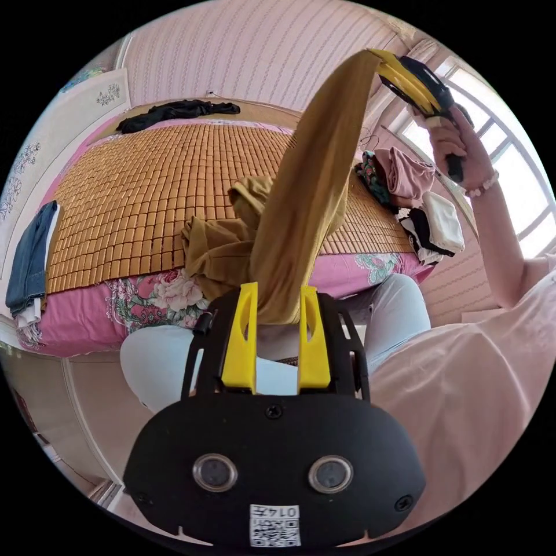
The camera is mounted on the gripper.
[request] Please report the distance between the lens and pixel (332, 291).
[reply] 46.8 cm
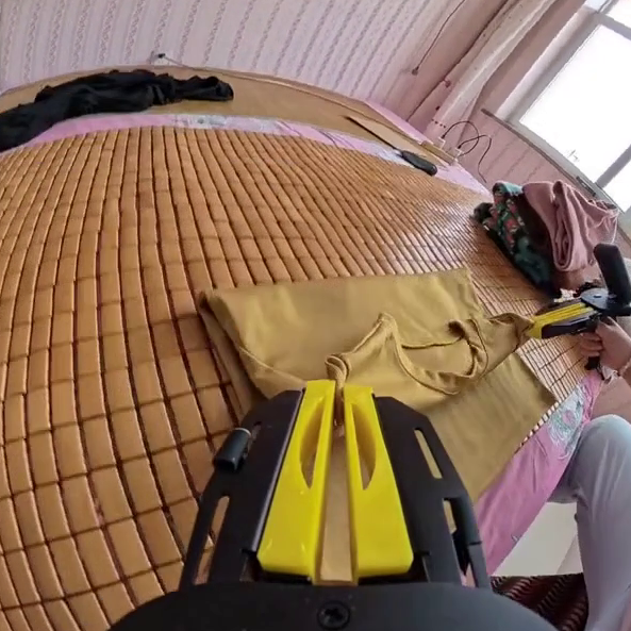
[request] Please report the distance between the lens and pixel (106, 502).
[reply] 17.9 cm
